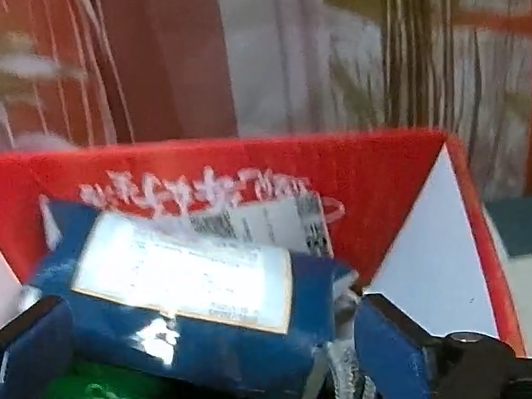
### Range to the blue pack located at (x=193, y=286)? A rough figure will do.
around 26 cm

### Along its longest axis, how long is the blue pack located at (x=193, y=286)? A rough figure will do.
around 13 cm

